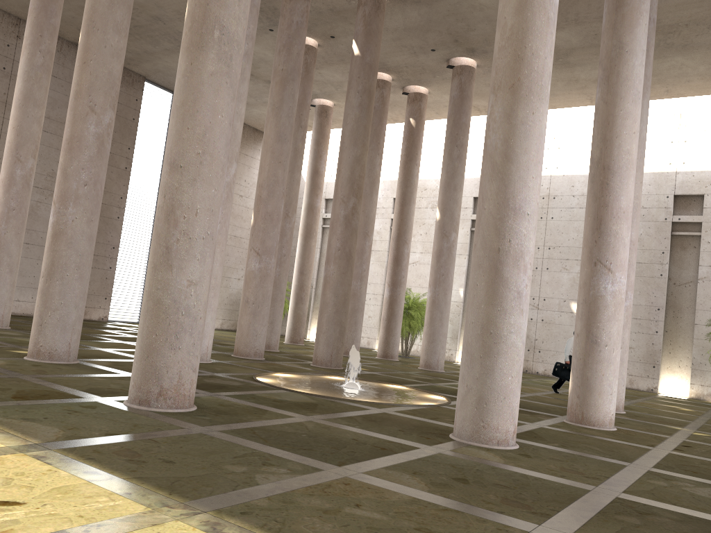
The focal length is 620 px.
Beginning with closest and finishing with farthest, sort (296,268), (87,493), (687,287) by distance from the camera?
(87,493) → (687,287) → (296,268)

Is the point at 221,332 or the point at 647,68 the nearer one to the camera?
the point at 647,68

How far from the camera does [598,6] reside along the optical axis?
1662 cm

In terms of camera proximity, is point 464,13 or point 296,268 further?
point 296,268

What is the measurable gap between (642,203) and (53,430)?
22.8 metres

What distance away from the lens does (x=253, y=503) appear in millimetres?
4337

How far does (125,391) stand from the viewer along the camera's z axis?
8505 millimetres

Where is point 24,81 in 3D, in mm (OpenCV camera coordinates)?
(-8830, -4938, 16433)

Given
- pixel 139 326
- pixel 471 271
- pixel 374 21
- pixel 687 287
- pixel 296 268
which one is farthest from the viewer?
pixel 296 268

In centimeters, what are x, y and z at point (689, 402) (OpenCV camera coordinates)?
(1079, 439, 1992)

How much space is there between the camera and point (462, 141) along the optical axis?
67.6 feet

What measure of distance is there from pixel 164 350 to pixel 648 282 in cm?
2044

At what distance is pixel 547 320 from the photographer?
24.9m

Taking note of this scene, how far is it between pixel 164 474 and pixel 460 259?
23457 mm

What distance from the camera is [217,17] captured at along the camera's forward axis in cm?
777

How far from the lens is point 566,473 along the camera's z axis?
6.62 m

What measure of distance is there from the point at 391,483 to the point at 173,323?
3492 millimetres

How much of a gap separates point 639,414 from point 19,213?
53.2 ft

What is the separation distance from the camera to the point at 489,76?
2200cm

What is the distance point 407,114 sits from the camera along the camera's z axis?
78.3 feet

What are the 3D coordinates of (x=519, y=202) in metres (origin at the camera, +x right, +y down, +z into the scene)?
(2.09, -0.82, 7.87)

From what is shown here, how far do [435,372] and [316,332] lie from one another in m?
4.92

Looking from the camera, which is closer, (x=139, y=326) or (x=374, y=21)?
(x=139, y=326)
